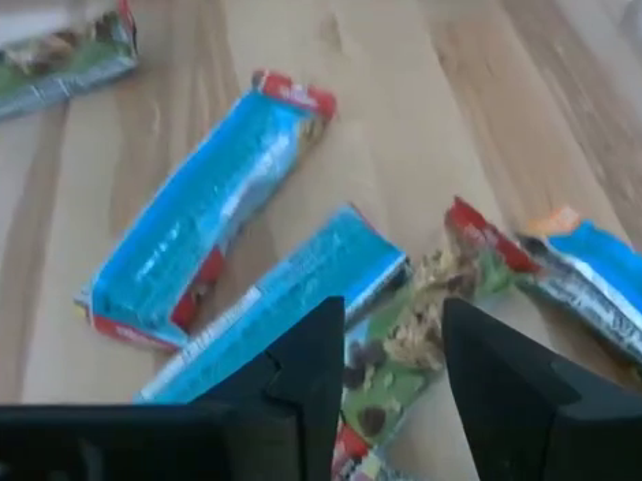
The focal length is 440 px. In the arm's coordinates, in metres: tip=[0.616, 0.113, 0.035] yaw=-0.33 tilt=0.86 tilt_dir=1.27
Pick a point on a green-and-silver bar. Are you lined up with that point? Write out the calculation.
Green-and-silver bar: pixel (426, 324)
Spot straight below the gripper: (391, 344)
Gap right in the image ≈ 0.012 m
Gap up in the image ≈ 0.006 m
Image right, in the arm's axes = (cos(yaw), sin(yaw)) = (cos(-0.33), sin(-0.33)) = (0.946, -0.324)
Image up, in the arm's axes = (-sin(yaw), cos(yaw)) = (0.324, 0.946)
Move = gap right × image right + gap up × image up = 0.012 × (0.946, -0.324) + 0.006 × (0.324, 0.946) = (0.013, 0.002) m
Target = tip + move = (0.616, 0.113) + (0.013, 0.002) = (0.629, 0.115) m
Length of the move = √(0.013² + 0.002²) = 0.013 m
Lined up (within 0.02 m)? 0.013 < 0.02, so yes
